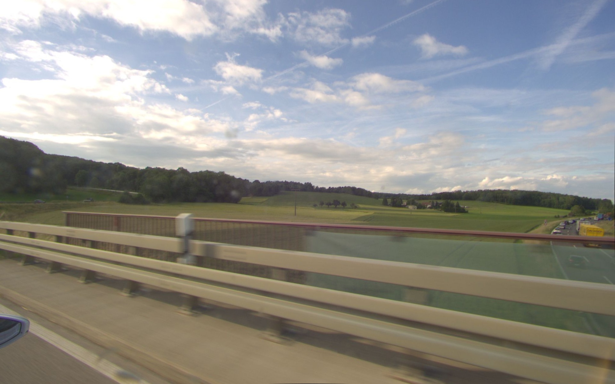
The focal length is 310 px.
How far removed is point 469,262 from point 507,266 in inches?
163

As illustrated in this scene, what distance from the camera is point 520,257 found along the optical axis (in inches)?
1869

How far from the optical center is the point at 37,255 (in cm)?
668

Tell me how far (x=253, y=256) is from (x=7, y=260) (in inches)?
1401

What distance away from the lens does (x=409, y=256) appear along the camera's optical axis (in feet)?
142

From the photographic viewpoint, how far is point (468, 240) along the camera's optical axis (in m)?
72.5

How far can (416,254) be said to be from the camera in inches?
1789

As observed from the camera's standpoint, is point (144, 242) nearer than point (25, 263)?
Yes

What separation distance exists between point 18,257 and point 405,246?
54170mm

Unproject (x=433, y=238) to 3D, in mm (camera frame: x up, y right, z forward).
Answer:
(-9007, 29153, 72964)

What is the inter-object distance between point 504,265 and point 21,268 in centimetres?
4465

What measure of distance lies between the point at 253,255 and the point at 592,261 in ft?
163

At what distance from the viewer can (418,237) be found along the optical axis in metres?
72.8

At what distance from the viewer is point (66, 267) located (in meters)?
5.92

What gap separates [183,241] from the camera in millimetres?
3591

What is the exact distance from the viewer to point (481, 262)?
39691 millimetres

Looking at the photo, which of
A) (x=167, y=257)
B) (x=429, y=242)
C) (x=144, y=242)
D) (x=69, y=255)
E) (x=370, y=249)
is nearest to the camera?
(x=144, y=242)

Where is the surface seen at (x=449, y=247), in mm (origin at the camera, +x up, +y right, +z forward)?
(-8295, 24676, 54725)

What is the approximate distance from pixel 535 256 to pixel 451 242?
1844 centimetres

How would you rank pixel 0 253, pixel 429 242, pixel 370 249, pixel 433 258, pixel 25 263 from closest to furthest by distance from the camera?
pixel 25 263 < pixel 0 253 < pixel 433 258 < pixel 370 249 < pixel 429 242

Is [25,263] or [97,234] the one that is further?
[25,263]

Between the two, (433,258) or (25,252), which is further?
(433,258)

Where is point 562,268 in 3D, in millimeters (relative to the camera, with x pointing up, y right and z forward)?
(-8645, 32278, 39791)
